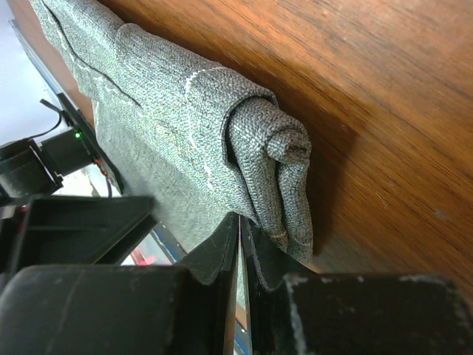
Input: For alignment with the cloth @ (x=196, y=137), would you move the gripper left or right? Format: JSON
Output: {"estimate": "left"}
